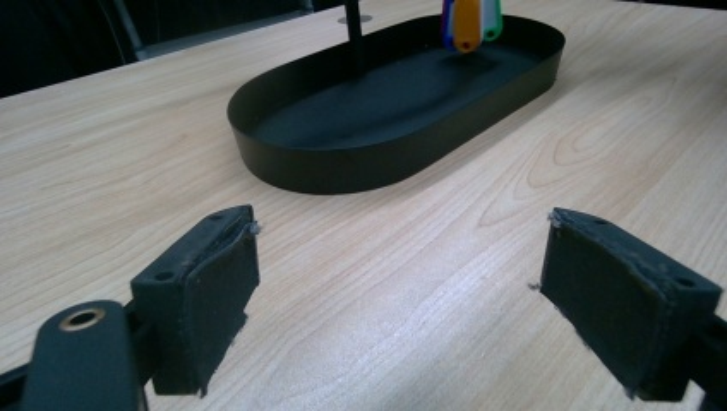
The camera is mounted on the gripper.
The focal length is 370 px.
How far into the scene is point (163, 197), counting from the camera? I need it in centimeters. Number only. 23.3
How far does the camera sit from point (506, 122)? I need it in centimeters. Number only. 26.7
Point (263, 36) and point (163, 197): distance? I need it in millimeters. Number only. 344
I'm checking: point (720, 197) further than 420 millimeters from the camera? no
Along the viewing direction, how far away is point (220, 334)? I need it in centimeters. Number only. 7.6
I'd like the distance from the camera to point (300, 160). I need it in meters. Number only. 0.206
